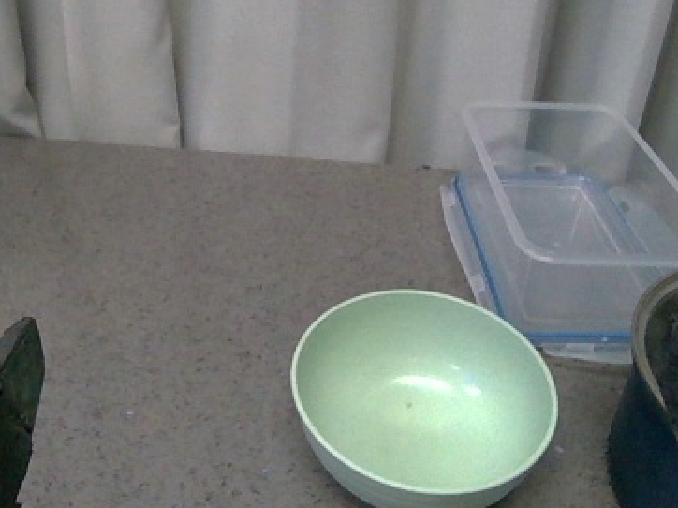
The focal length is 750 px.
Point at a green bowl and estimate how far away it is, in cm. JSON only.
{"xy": [426, 402], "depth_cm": 43.1}
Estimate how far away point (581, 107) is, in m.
0.615
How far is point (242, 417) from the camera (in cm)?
43.4
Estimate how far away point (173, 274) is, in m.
0.548
